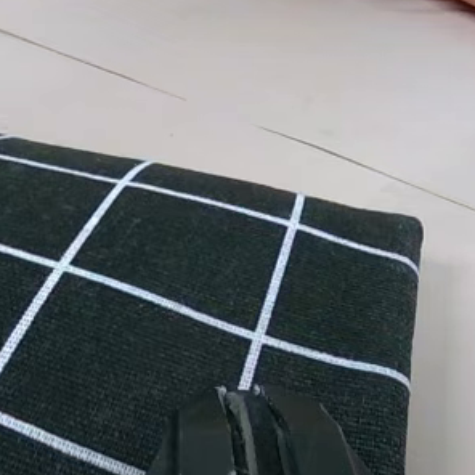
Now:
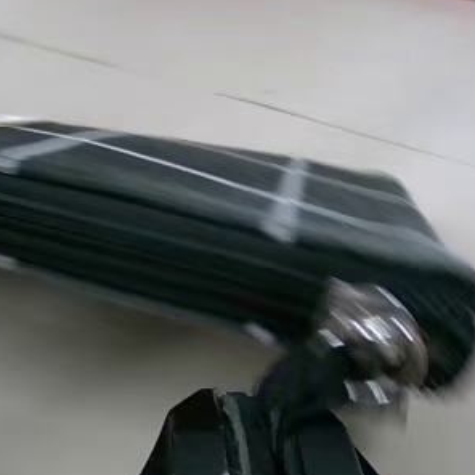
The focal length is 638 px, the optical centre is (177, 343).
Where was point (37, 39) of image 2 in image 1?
[60, 44]
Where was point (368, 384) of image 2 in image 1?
moved
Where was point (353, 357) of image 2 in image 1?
moved
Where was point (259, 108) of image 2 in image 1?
[317, 152]
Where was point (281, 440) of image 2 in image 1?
on the gripper
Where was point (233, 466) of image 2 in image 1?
on the gripper
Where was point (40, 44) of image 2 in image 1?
[63, 49]
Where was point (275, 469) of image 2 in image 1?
on the gripper
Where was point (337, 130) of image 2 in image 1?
[413, 191]
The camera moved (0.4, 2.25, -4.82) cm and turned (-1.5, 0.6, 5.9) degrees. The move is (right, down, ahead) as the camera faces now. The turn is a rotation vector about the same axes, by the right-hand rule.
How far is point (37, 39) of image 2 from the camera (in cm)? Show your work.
Same point in image 1: (60, 44)
Lens distortion: small
Without the rotation = (60, 44) rotated by (1.5, -0.6, -5.9) degrees = (20, 37)
Shift in x = 20 - 37 = -17 px
Pixels from centre = 20 - 177 = -157 px
Depth = (focal length · move right - pixels from centre · move ahead) / shift = (638 · 0.4 - (-157) · (-4.82)) / (-17) = (255.2 - 756.74) / (-17) = -501.54 / (-17) = 29.5 cm
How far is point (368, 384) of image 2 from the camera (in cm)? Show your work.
Same point in image 1: it moved, so can't triangulate
Depth ≈ 7.8 cm
